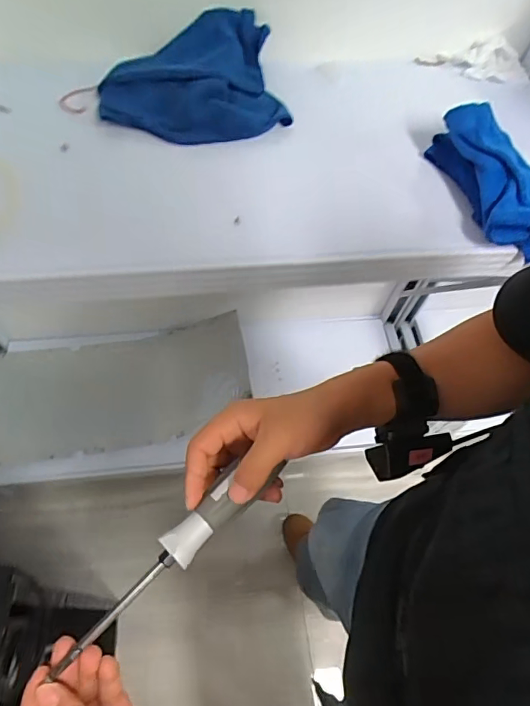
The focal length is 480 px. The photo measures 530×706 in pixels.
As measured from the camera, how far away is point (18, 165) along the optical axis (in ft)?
2.042

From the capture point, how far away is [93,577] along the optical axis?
45.93 inches

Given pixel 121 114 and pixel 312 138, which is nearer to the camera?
pixel 121 114

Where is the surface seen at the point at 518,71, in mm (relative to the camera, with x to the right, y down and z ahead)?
(420, -467, 792)

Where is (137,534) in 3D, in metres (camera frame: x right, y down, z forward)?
(-0.332, 0.473, 1.244)

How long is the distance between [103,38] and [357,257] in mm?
657

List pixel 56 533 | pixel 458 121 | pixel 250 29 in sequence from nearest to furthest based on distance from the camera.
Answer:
pixel 458 121
pixel 250 29
pixel 56 533

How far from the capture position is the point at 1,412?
120.3cm

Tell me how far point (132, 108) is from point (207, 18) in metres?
0.179

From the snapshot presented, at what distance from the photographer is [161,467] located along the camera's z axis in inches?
47.83

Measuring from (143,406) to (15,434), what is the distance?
31.7 centimetres

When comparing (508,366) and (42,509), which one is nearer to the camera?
(508,366)

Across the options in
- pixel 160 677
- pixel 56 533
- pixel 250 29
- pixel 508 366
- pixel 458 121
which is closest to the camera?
pixel 508 366

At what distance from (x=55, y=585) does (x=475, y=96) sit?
1.347 m

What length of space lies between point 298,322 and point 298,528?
1.927ft

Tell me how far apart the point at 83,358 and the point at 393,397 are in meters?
1.110

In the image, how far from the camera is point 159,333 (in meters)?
1.332

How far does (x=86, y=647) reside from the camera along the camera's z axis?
0.315 m

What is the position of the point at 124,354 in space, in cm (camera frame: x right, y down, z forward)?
(-39.3, 0.4, 132.6)

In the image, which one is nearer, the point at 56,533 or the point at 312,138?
the point at 312,138

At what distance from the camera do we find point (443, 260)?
0.594m

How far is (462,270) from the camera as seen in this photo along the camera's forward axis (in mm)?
617

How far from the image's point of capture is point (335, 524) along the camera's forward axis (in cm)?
78.0
